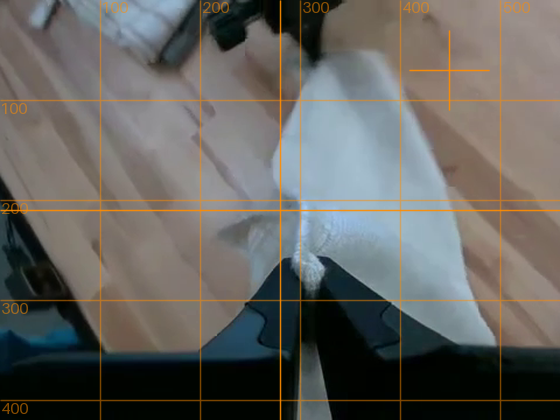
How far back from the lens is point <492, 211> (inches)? 14.6
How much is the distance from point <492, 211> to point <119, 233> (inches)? 16.0
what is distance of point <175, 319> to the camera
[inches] 16.3
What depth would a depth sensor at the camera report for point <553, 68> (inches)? 15.0
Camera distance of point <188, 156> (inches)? 17.5
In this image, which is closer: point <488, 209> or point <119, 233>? point <488, 209>
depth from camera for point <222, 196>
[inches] 16.9
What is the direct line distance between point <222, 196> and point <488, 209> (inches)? 10.8
